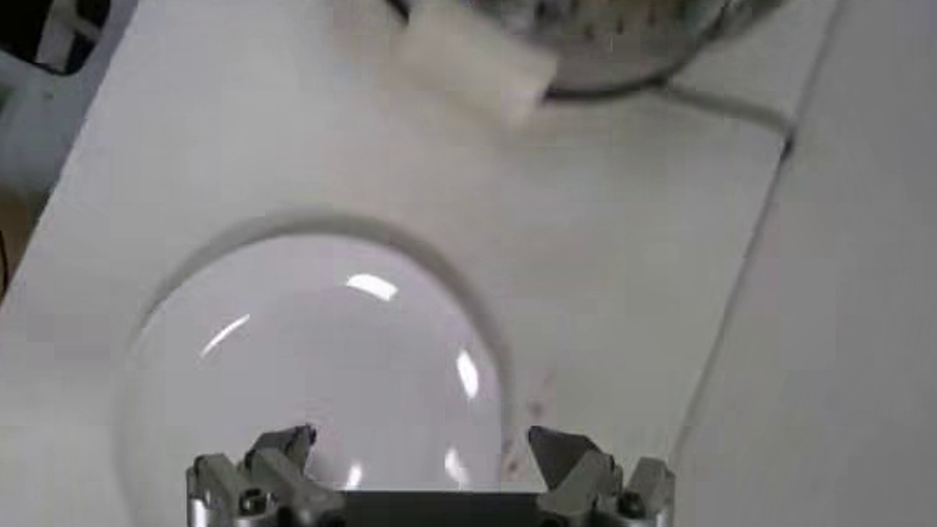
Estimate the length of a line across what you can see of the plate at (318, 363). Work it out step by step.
Actual size ~ 28.2 cm
Opposite edges: (136, 404), (483, 345)
Size in the image = sqrt((483 - 136)**2 + (404 - 345)**2) = 352 px
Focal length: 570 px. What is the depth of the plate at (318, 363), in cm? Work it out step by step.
Distance = focal length * actual size / size in the image = 570 * 28.2 / 352 = 45.7 cm
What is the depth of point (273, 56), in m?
0.47
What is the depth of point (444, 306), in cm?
48.2
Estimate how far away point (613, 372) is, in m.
0.53
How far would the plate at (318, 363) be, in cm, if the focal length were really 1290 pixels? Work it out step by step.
Distance = focal length * actual size / size in the image = 1290 * 28.2 / 352 = 103.3 cm
